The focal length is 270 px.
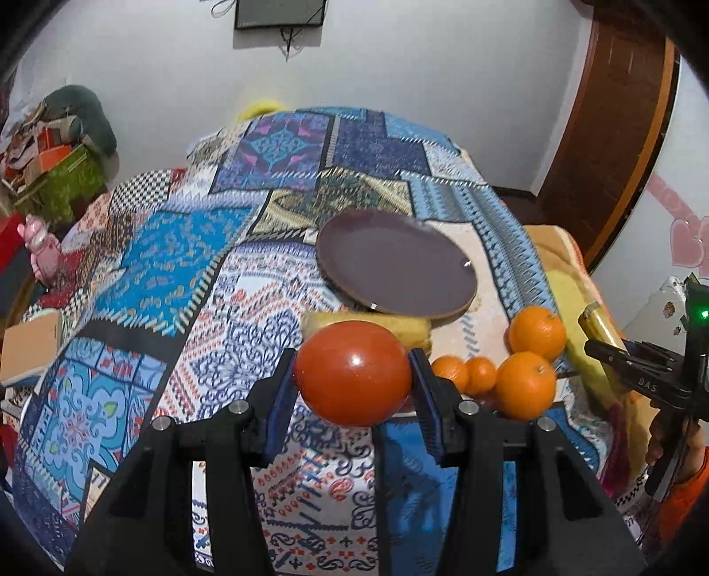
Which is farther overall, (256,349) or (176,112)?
(176,112)

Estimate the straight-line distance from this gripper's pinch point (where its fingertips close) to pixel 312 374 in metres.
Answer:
0.035

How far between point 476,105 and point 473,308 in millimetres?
1664

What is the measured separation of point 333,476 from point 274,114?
0.679m

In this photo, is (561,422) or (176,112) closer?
(561,422)

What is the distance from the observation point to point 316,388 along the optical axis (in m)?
0.097

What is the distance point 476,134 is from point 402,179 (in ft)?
4.854

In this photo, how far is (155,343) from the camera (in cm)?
19.5

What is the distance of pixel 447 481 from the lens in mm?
143

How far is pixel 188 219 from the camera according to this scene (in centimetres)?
36.8

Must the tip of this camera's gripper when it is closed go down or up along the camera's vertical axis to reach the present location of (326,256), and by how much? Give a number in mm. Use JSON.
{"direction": "up", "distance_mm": 66}

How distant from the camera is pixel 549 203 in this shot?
69.49 inches

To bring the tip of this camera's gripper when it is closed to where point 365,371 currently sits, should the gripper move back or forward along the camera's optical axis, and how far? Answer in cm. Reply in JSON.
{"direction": "back", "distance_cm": 3.4}

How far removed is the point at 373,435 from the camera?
169 mm

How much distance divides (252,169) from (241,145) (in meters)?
0.077

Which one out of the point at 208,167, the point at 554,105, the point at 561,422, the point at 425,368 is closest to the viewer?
the point at 425,368

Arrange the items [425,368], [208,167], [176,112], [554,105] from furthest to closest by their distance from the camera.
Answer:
[554,105]
[176,112]
[208,167]
[425,368]

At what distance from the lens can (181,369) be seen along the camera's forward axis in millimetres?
185

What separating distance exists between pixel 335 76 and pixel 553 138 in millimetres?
1785

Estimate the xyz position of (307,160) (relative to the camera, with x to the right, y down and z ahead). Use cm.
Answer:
(-9.0, -23.6, 46.9)

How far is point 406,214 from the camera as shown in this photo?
1.366 ft

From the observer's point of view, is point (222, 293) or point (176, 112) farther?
point (176, 112)

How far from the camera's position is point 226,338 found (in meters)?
0.219

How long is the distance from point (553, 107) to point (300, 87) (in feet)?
6.085

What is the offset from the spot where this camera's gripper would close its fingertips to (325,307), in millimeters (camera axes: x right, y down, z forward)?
(-28, -14, 129)

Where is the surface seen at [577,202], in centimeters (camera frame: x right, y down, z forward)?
(167.7, -63.5, 148.2)

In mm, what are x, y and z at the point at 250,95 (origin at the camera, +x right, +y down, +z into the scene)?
(-511, -929, 1014)
